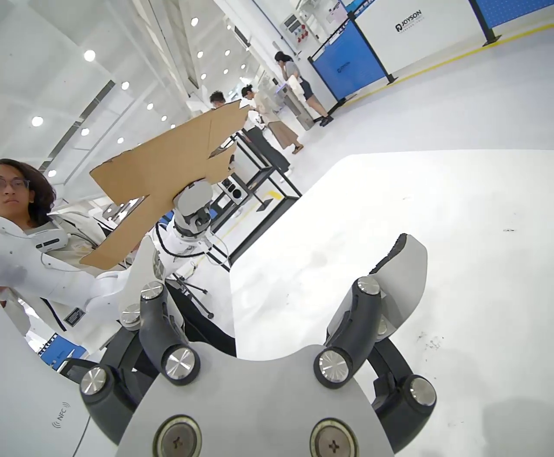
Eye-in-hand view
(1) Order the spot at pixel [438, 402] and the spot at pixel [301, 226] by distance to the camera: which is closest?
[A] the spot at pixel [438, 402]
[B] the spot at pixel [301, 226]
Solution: A
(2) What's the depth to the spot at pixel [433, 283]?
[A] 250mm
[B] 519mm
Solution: A
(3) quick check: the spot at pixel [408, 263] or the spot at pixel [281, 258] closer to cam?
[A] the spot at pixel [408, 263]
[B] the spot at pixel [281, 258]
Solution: A
